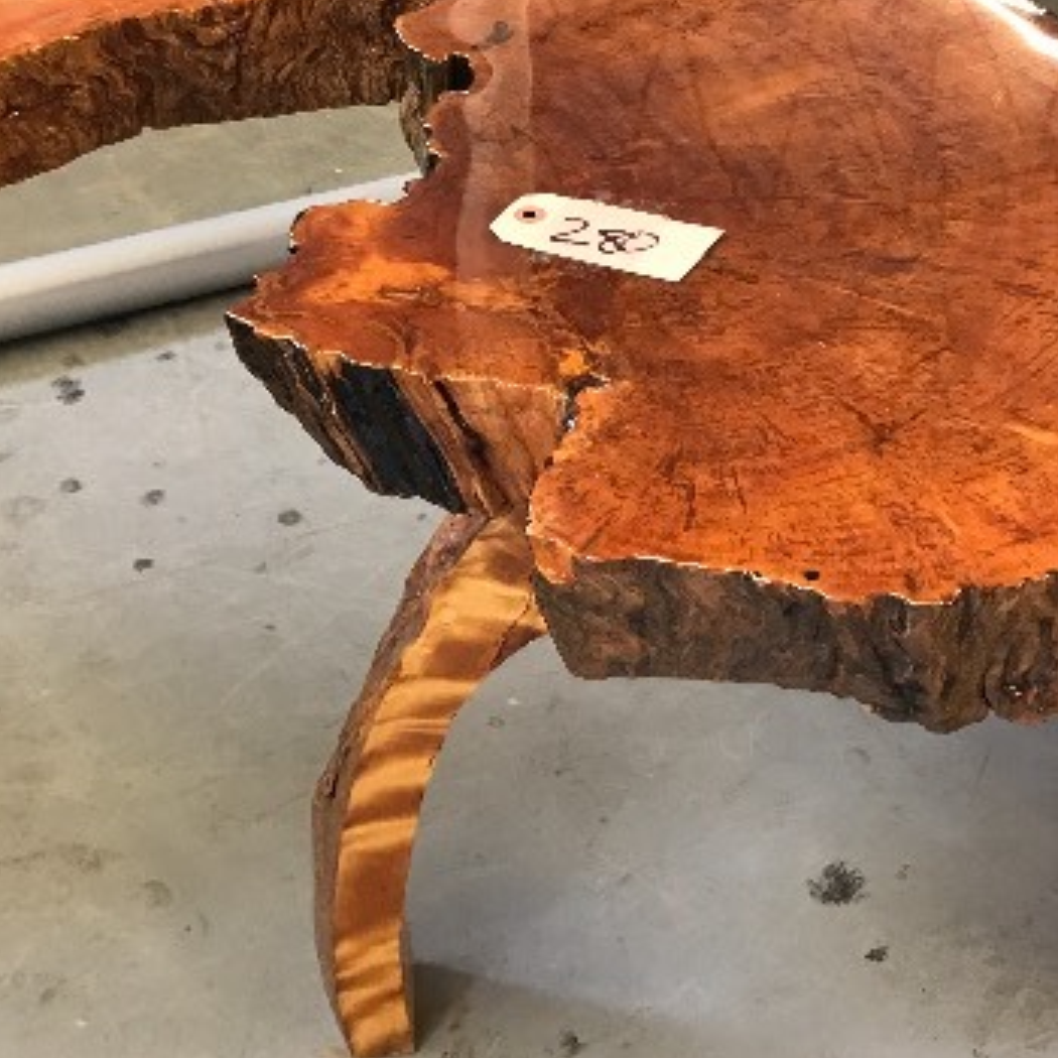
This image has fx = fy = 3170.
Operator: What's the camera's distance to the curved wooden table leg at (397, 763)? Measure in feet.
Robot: 5.5
